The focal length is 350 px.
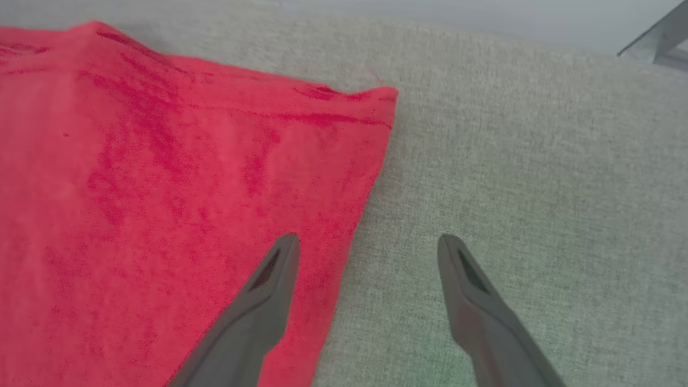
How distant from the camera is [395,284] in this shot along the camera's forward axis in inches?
5.55

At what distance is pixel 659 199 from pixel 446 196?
0.313ft

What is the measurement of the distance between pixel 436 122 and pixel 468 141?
17 mm

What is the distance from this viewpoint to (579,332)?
0.455ft

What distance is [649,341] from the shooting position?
13.3cm

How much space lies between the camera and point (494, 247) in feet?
0.47

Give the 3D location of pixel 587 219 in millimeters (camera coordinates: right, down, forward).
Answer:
(104, 11, 144)

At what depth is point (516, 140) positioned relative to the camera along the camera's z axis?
0.15m

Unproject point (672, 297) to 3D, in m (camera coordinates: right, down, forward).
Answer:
(0.135, 0.043, 0.135)

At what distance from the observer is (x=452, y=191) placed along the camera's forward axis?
0.488 feet

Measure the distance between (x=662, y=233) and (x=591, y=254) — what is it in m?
0.03

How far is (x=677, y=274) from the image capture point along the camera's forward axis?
0.14m

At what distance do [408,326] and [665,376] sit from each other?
104 mm

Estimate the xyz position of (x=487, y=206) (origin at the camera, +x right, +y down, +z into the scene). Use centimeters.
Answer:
(6.1, 0.6, 14.7)

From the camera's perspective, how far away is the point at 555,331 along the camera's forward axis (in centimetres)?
14.1

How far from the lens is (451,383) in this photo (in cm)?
13.9

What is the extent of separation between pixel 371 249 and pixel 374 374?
0.05 m

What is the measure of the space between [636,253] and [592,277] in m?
0.02
